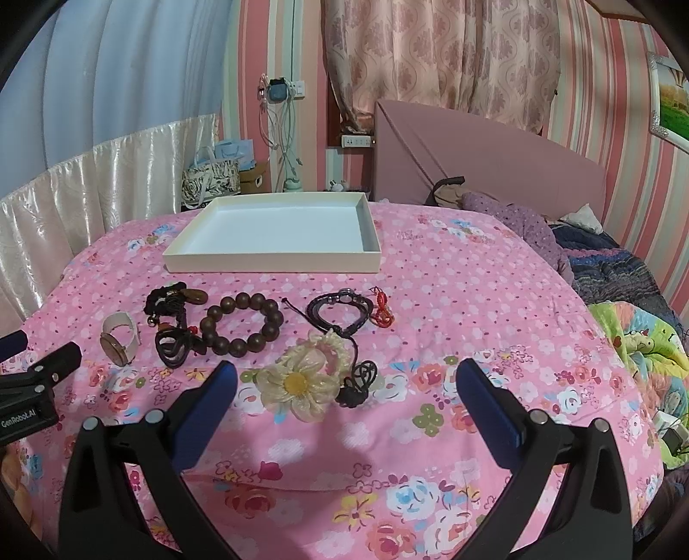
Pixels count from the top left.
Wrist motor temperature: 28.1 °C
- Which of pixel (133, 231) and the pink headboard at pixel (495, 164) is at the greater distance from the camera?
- The pink headboard at pixel (495, 164)
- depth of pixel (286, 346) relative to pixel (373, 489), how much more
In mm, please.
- 111mm
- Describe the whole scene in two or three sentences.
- A bedroom with striped wallpaper and curtains has a bed covered by a pink floral sheet. An empty white tray sits on the bed, with a watch, a brown beaded bracelet, dark cords and a pale fabric flower laid out in front of it. Clothes and blankets are piled on the right side.
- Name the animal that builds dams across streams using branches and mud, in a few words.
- The beaver
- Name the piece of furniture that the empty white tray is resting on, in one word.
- Bed
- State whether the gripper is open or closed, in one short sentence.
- The gripper is open.
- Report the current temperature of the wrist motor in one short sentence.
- The wrist motor is at 28.1 °C.
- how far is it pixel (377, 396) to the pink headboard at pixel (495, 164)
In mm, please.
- 1462mm
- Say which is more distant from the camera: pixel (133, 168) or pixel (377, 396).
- Pixel (133, 168)
